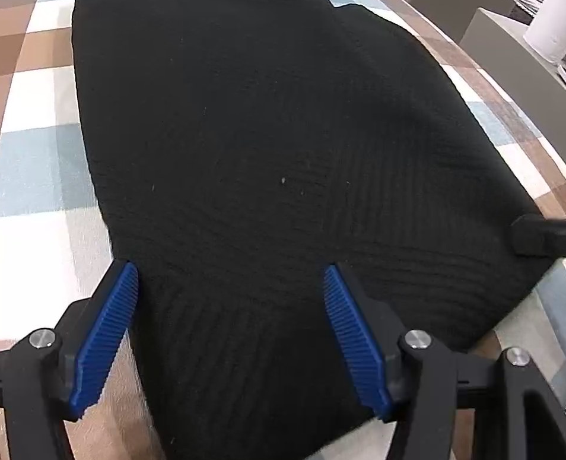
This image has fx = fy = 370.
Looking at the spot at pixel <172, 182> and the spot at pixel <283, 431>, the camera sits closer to the spot at pixel <283, 431>.
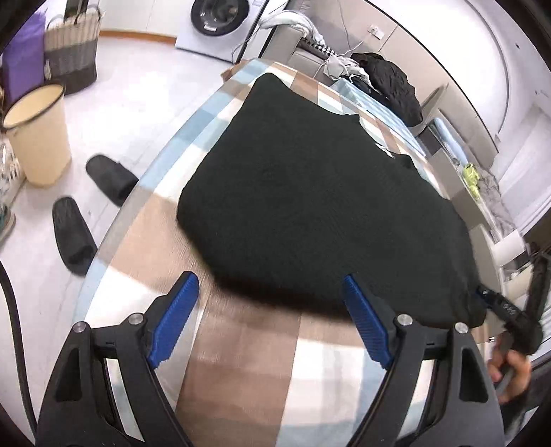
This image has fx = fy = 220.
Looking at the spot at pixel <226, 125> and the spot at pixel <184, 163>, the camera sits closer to the spot at pixel <184, 163>.
